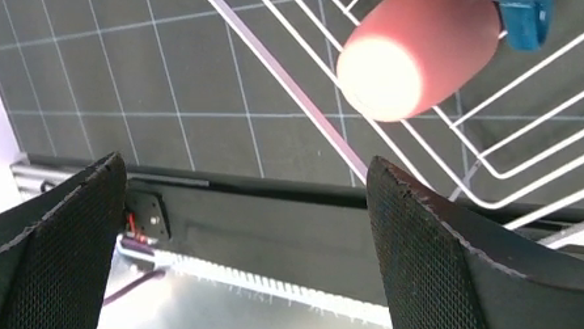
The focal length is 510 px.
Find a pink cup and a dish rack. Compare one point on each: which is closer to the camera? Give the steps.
Pink cup: at (428, 38), depth ≈ 27.3 cm
Dish rack: at (580, 142), depth ≈ 34.8 cm
Comparison: 27.3 < 34.8
Answer: pink cup
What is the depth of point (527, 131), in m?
0.367
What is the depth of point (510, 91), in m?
0.365
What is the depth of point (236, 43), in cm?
50.7
